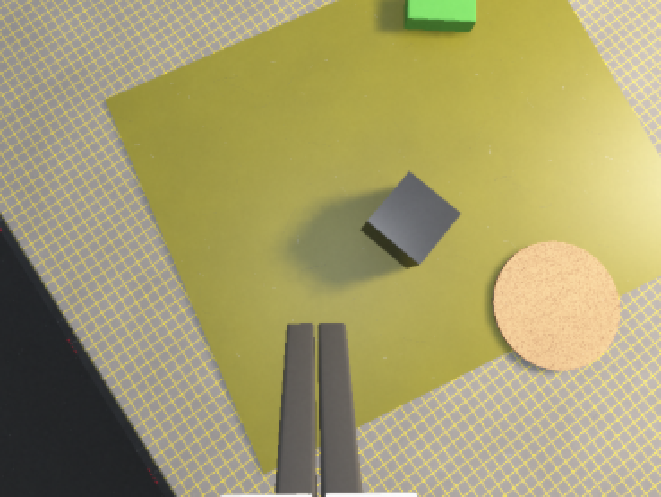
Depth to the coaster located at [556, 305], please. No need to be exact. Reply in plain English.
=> The distance from the camera to the coaster located at [556, 305] is 39 centimetres.
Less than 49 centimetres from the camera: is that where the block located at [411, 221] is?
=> Yep
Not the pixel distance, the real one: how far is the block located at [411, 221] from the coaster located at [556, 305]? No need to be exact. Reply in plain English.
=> The block located at [411, 221] and the coaster located at [556, 305] sit about 13 centimetres from each other.
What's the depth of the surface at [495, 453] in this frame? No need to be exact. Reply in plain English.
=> In camera coordinates, the surface at [495, 453] has a depth of 38 centimetres.
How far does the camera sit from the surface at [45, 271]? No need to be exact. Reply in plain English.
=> The distance between the lens and the surface at [45, 271] is 38 centimetres.
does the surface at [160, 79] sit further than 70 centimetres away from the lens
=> Nope
